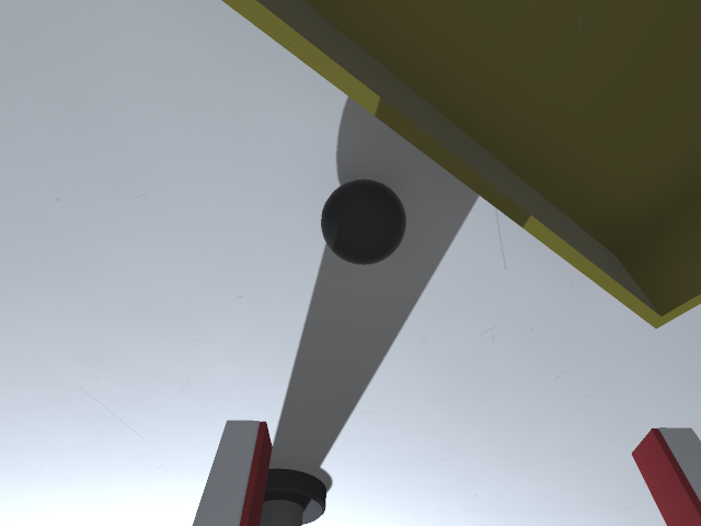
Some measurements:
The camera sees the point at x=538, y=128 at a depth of 20.5 cm.
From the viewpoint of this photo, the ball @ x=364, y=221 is 19.7 cm away.
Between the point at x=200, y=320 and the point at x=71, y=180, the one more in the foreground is the point at x=71, y=180.
